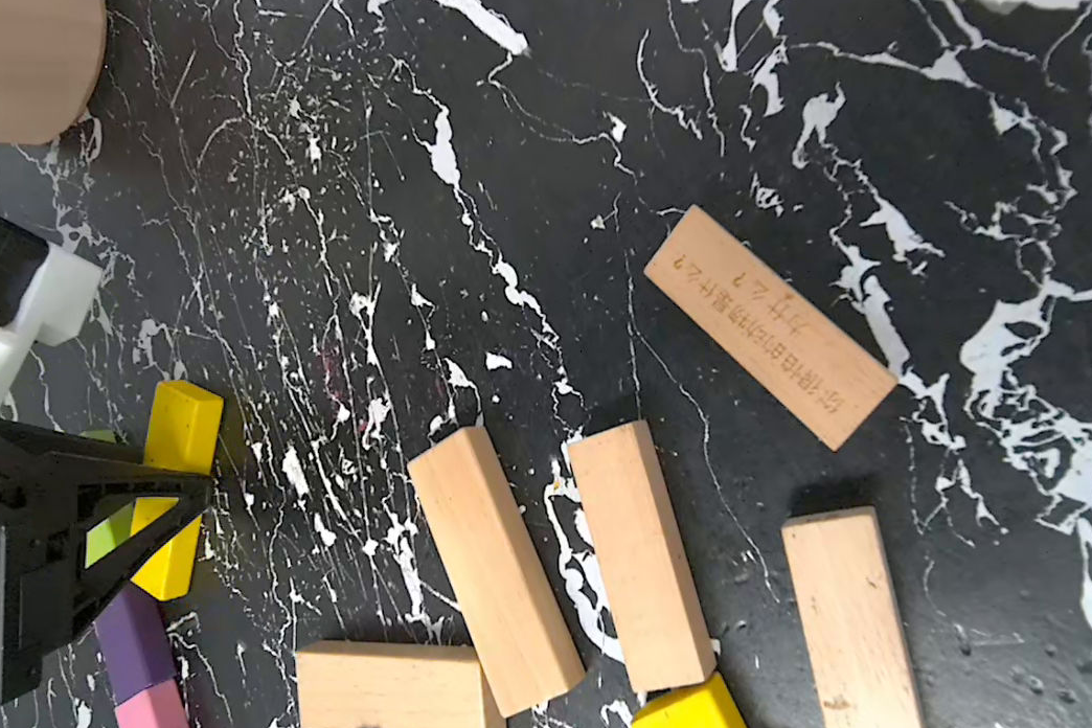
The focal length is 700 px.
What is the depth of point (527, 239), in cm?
25.5
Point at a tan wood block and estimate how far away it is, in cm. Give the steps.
Position in the image: (720, 282)
Endpoints: (669, 235), (867, 417)
Size in pixels = √((867 - 669)² + (417 - 235)²) = 269 px
Physical size ≈ 7.5 cm
Depth = focal length × physical size / size in pixels = 700 × 7.5 / 269 = 19.5 cm
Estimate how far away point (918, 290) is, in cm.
19.7
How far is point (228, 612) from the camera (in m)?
0.323
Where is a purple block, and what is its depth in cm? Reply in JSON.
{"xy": [134, 639], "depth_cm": 32.9}
